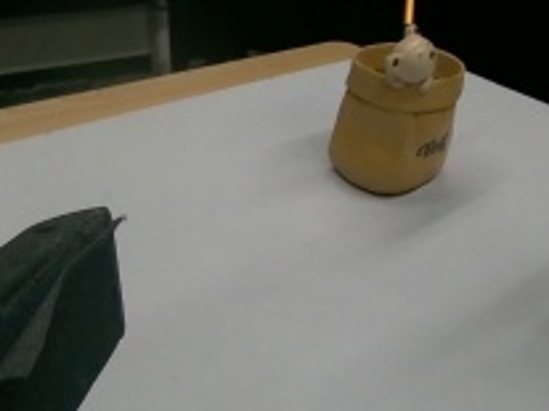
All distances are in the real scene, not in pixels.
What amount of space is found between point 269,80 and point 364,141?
196 millimetres

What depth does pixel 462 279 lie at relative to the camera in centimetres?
30.2

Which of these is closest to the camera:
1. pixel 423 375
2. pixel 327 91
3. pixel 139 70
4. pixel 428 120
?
pixel 423 375

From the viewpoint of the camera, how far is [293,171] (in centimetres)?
39.2

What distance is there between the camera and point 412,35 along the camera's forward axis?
31.6 centimetres

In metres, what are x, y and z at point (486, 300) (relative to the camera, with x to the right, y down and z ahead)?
(0.110, 0.049, 0.288)

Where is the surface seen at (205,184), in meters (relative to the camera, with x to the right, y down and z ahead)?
(-0.043, -0.014, 0.371)

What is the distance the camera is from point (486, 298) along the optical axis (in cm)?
29.1

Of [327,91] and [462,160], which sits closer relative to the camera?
[462,160]

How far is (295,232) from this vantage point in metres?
0.33

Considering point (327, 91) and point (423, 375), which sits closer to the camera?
point (423, 375)

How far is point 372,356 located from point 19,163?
259 mm

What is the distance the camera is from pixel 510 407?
9.26 inches

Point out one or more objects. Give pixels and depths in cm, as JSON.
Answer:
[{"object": "tan cup", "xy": [393, 131], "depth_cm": 34.1}]

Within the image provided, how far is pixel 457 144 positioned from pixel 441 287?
177 millimetres

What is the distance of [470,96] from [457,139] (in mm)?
98

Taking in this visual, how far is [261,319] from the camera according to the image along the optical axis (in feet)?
0.90

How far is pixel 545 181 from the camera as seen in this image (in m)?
0.39
